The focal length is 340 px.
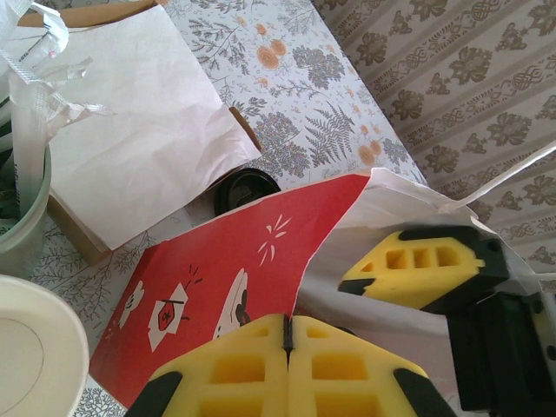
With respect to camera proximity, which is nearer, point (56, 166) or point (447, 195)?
point (56, 166)

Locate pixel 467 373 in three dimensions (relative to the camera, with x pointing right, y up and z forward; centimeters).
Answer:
(9.8, -8.6, 17.5)

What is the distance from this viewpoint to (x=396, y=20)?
2.154 feet

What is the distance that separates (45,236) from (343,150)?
0.440 meters

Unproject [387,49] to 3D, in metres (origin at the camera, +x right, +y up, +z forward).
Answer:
(0.220, 0.330, 0.693)

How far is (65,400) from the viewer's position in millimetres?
155

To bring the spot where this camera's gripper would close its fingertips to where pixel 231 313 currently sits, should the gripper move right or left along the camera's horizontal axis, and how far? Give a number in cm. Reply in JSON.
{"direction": "left", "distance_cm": 2.1}

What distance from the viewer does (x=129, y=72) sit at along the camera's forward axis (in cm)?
34.2

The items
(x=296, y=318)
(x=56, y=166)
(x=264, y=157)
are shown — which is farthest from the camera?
(x=264, y=157)

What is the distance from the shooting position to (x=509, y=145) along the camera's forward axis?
64.2 cm

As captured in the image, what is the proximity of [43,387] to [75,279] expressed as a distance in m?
0.110

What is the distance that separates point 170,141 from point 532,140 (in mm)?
637

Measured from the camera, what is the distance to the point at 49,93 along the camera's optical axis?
121 millimetres

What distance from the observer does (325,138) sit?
0.559 meters

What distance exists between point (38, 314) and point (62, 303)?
0.051 metres

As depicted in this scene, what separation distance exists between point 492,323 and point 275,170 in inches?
13.51

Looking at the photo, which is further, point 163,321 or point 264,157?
point 264,157

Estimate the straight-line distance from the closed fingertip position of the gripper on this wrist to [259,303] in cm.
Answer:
2.3

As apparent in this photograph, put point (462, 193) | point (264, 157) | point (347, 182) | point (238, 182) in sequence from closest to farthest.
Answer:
point (347, 182) → point (238, 182) → point (264, 157) → point (462, 193)

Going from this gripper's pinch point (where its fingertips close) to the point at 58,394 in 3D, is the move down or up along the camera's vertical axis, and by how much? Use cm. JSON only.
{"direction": "down", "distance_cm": 5.9}

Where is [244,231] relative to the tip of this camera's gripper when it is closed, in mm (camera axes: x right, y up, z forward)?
(-18, 24, 58)

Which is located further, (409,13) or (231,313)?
(409,13)

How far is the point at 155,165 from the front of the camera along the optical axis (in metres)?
0.323

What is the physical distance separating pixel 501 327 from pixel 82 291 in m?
0.313

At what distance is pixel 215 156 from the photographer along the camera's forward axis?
348 millimetres

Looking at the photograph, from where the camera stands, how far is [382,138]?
0.661 metres

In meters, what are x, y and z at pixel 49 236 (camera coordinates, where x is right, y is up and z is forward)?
(-0.204, -0.024, 0.296)
